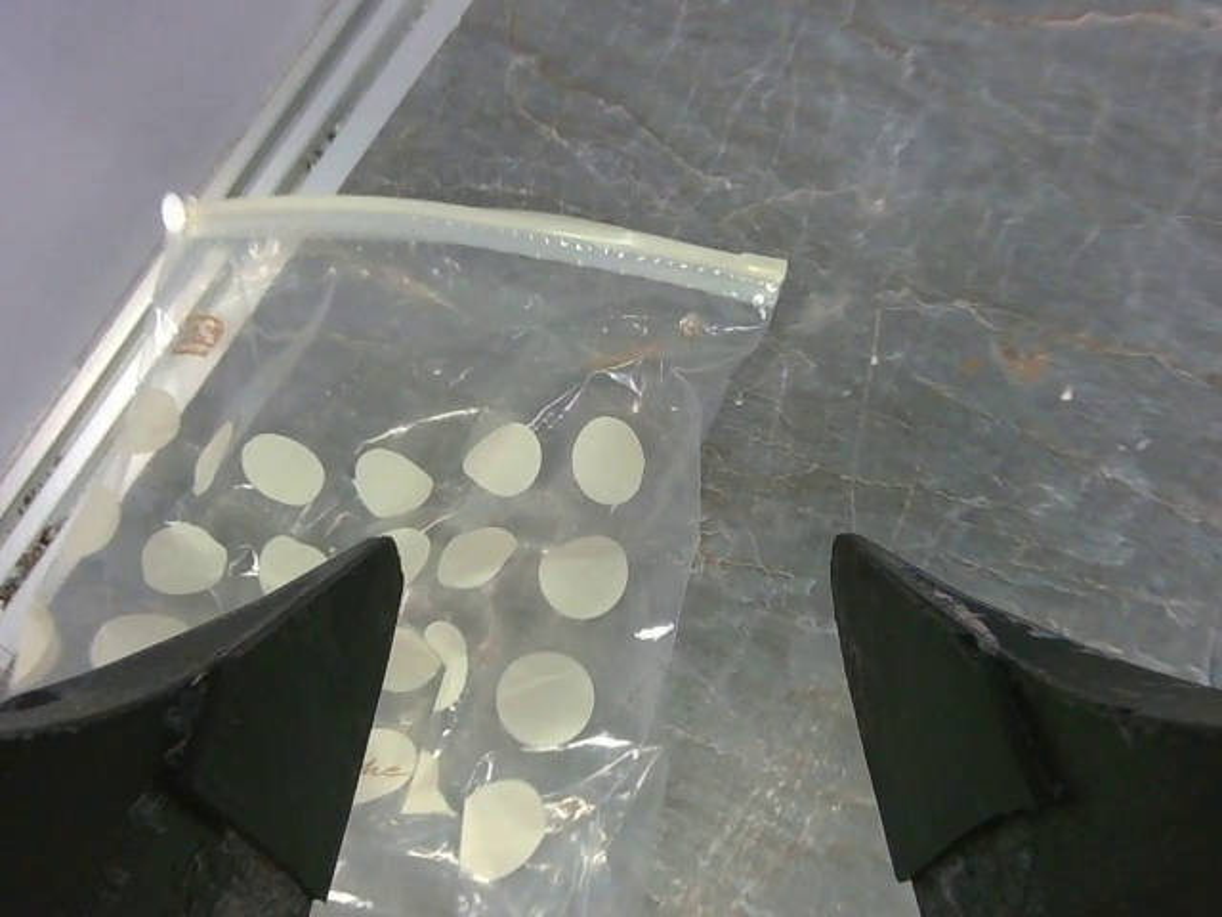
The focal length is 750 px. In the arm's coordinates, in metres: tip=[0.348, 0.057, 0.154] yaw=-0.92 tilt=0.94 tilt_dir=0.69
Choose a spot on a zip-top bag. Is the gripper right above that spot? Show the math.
Zip-top bag: at (432, 547)
Where the gripper would land: (633, 528)
Offset right in the picture ≈ -0.078 m
Offset up in the picture ≈ -0.007 m
Picture right, in the arm's axes = (cos(yaw), sin(yaw)) = (cos(-0.92), sin(-0.92)) = (0.606, -0.796)
Picture up, in the arm's axes = (-sin(yaw), cos(yaw)) = (0.796, 0.606)
Move = offset right * picture right + offset up * picture up = -0.078 * (0.606, -0.796) + (-0.007) * (0.796, 0.606) = (-0.053, 0.058) m
Target = tip + move = (0.348, 0.057) + (-0.053, 0.058) = (0.295, 0.115) m
Distance to move = sqrt((-0.053)^2 + 0.058^2) = 0.079 m
Lined up (within 0.02 m)? 0.079 >= 0.02, so no
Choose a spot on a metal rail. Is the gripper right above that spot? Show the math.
Metal rail: at (287, 144)
Where the gripper would land: (633, 528)
Offset right in the picture ≈ -0.143 m
Offset up in the picture ≈ 0.159 m
Picture right, in the arm's axes = (cos(yaw), sin(yaw)) = (cos(-0.92), sin(-0.92)) = (0.606, -0.796)
Picture up, in the arm's axes = (-sin(yaw), cos(yaw)) = (0.796, 0.606)
Move = offset right * picture right + offset up * picture up = -0.143 * (0.606, -0.796) + 0.159 * (0.796, 0.606) = (0.040, 0.210) m
Target = tip + move = (0.348, 0.057) + (0.040, 0.210) = (0.388, 0.267) m
Distance to move = sqrt(0.040^2 + 0.210^2) = 0.214 m
Lined up (within 0.02 m)? 0.214 >= 0.02, so no
